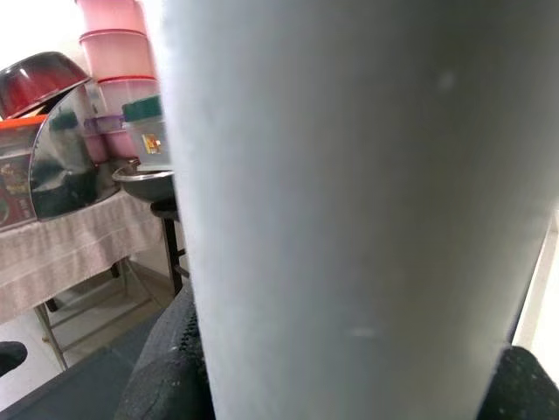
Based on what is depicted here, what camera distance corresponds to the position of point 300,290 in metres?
0.050

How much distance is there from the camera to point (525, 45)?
1.63 inches

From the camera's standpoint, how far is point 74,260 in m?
1.011

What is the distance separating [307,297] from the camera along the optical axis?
5.0 centimetres

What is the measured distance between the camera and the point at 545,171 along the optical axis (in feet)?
0.165

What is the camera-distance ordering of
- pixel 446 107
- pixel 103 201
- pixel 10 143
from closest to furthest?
pixel 446 107
pixel 10 143
pixel 103 201

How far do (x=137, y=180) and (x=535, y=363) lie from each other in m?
0.893

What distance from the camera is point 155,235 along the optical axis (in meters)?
1.192

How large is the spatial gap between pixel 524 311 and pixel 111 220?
1.052m

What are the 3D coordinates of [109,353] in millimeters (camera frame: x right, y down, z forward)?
(-189, 163, 386)

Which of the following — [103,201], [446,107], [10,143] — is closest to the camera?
[446,107]

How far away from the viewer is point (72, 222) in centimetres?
99.0

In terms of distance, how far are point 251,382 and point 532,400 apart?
0.050 m

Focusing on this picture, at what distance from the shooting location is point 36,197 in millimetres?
930

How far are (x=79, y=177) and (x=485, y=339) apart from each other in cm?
114.8

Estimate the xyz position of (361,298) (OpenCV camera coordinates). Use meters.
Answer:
(0.011, 0.013, 0.050)

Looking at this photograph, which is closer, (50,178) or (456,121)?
(456,121)

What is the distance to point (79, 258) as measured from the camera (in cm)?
101.8

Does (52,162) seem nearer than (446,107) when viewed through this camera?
No

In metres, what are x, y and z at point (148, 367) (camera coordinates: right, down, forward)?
(-0.025, 0.030, 0.066)

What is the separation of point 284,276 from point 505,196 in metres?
0.032

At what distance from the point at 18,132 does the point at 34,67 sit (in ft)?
0.617
